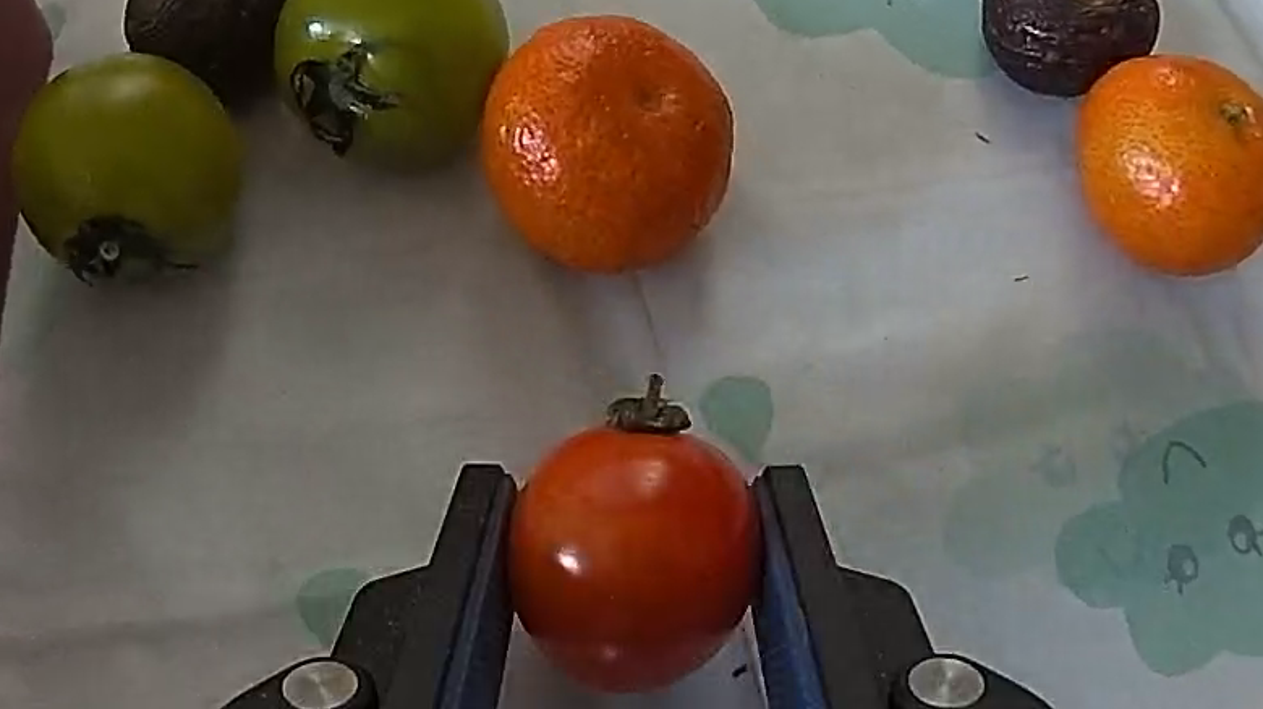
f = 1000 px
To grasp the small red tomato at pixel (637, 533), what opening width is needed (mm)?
Edge to edge, the small red tomato at pixel (637, 533) spans 29 millimeters.

